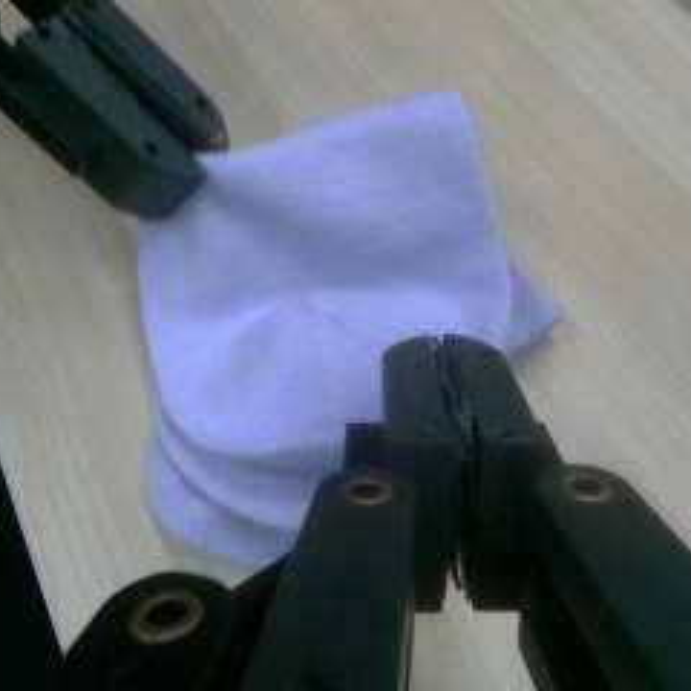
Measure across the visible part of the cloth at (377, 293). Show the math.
Actual size ≈ 7.9 cm
Opposite edges: (156, 395), (499, 238)
Size in the image = sqrt((499 - 156)^2 + (395 - 238)^2) = 377 px
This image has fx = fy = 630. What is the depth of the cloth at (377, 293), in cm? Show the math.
Depth = focal length * actual size / size in the image = 630 * 7.9 / 377 = 13.2 cm
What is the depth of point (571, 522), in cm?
6.3
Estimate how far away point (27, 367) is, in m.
0.161
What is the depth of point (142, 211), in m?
0.129
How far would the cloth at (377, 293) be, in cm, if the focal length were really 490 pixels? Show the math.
Depth = focal length * actual size / size in the image = 490 * 7.9 / 377 = 10.3 cm
